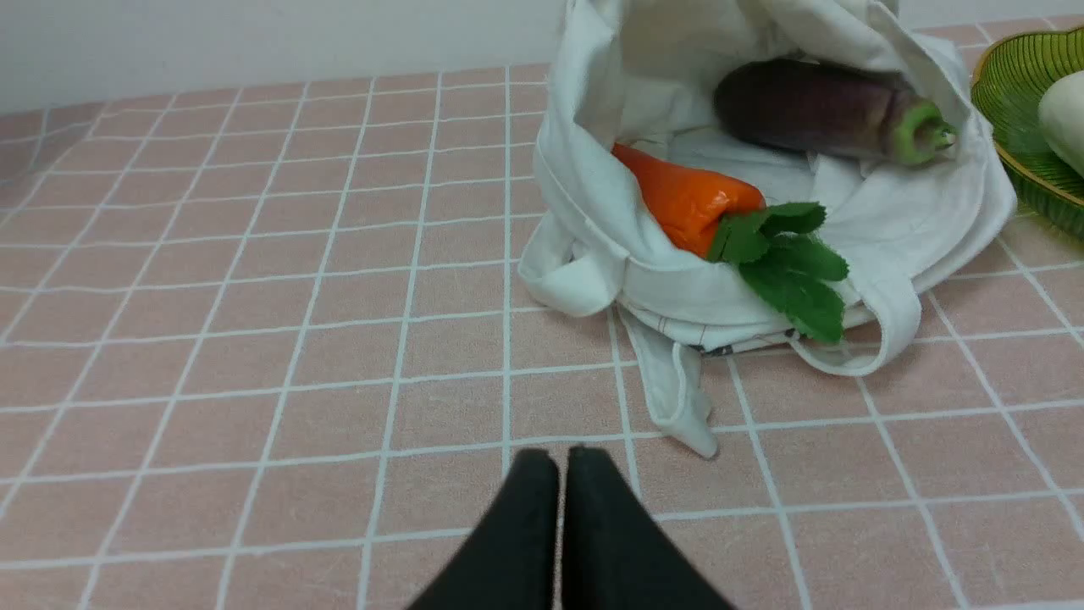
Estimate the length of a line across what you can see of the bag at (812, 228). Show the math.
Physical size: about 20.2 cm
Endpoints: (534, 228), (1001, 228)
Apparent size = 1001 - 534 = 467 px
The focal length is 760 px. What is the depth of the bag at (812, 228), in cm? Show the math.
Distance from the camera = focal length * physical size / apparent size = 760 * 20.2 / 467 = 32.9 cm
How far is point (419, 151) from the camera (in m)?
0.468
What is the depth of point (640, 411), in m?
0.304
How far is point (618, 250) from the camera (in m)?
0.282
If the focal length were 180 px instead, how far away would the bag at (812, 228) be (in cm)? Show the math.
Distance from the camera = focal length * physical size / apparent size = 180 * 20.2 / 467 = 7.8 cm
